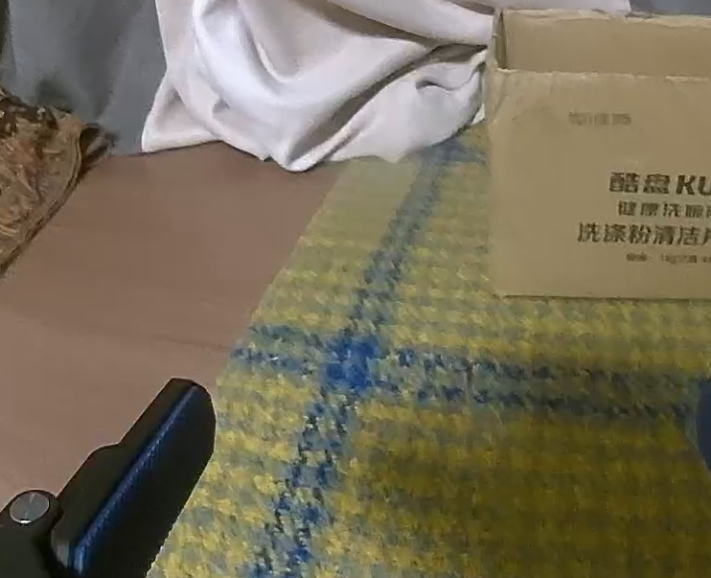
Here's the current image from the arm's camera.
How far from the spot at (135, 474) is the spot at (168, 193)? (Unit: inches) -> The distance is about 20.7 inches.
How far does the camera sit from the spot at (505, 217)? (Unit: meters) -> Close to 0.330 meters.
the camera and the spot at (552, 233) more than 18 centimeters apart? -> yes
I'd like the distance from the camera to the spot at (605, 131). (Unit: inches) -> Maybe 11.0 inches.
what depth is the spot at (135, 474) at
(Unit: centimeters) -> Close to 8.5 centimeters.
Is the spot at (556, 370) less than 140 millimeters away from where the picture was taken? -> no
